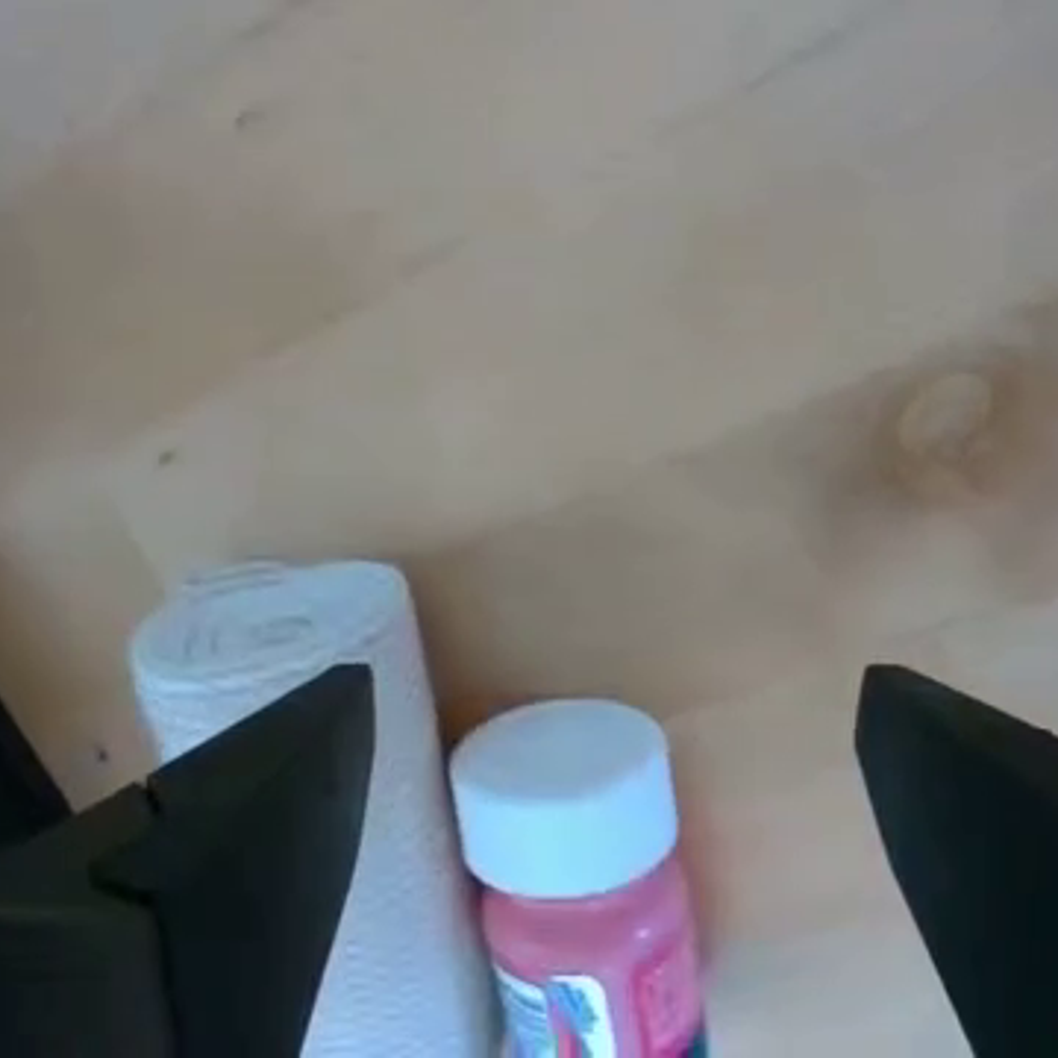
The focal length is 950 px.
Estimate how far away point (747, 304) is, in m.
0.151
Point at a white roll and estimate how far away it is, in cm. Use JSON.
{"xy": [263, 621], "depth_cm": 15.5}
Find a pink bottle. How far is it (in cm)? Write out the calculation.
Location: (562, 765)
Opposite edges: (482, 901), (679, 870)
Apparent size = sqrt((679 - 482)**2 + (901 - 870)**2) = 199 px
Real size ~ 3.4 cm
Depth = focal length * real size / apparent size = 950 * 3.4 / 199 = 16.2 cm
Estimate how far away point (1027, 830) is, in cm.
7.4
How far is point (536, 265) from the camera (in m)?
0.157
